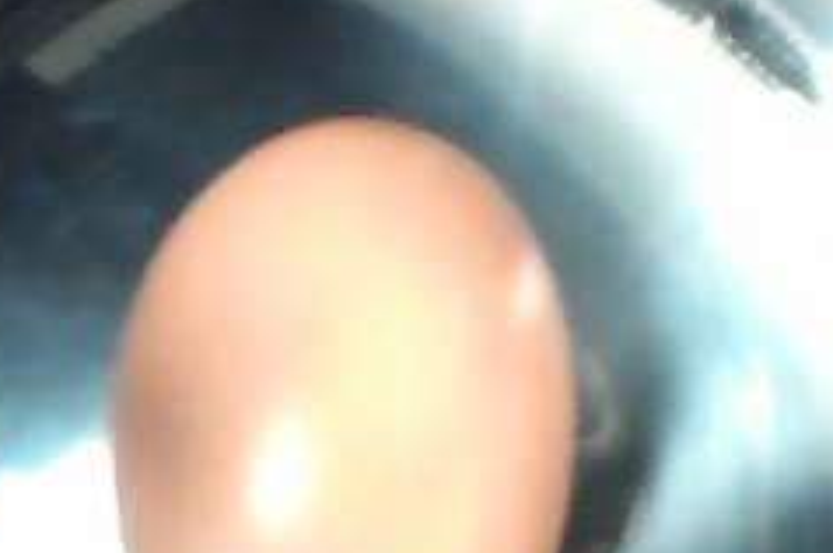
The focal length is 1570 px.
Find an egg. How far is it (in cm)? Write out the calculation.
Position in the image: (334, 449)
Endpoints: (113, 458), (572, 458)
Span in the image = 572 − 113 = 459 px
True span ≈ 3.9 cm
Depth = focal length × true span ÷ span in the image = 1570 × 3.9 ÷ 459 = 13.3 cm
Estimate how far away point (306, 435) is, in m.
0.125
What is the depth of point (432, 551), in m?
0.125
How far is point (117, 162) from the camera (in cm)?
19.5
